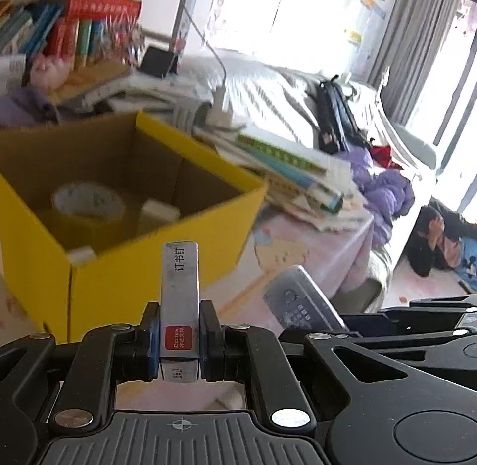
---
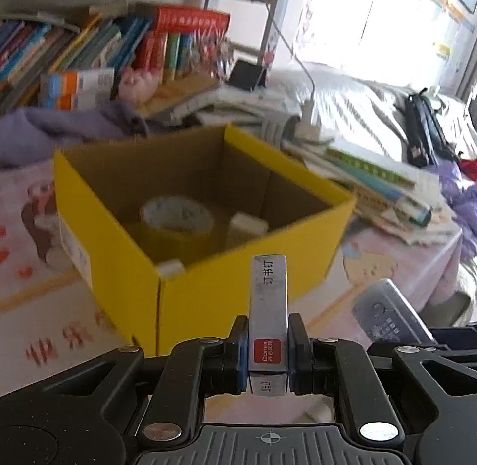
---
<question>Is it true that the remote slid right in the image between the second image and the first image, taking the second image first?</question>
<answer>no</answer>
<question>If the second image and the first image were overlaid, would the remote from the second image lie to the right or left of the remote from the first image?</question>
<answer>right</answer>
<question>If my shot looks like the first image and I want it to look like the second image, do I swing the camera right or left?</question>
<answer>left</answer>
